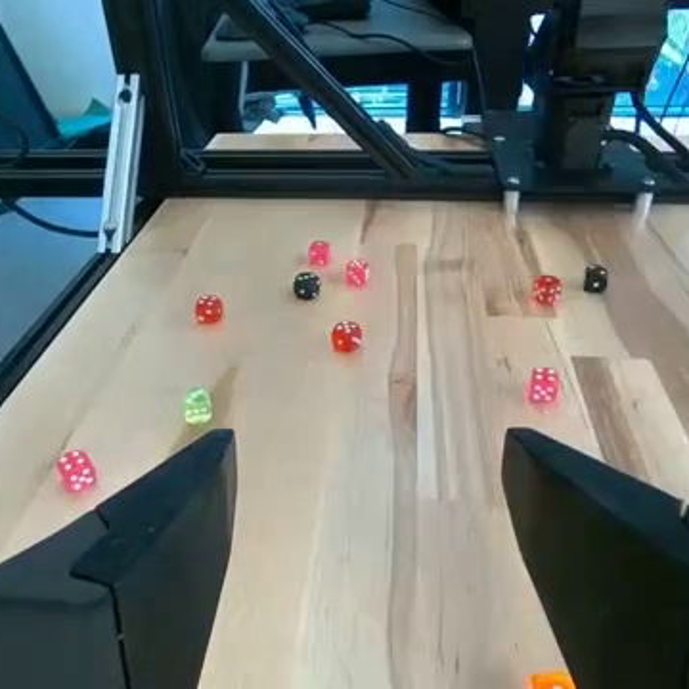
If you cropped inward from the left edge of this photo, which would be cut off first, the green die near (200,410) or the black die near (305,288)?
=> The green die.
Suppose a haze effect is added that grows stronger toward the bottom of the picture; which of the pink die near (356,266) or the green die near (200,410) looks hazier?
=> The green die.
Suppose a toss meant for the pink die near (356,266) hit the green die near (200,410) instead. Did it go wide to the left or right of the target, as seen by the camera?
=> Left.
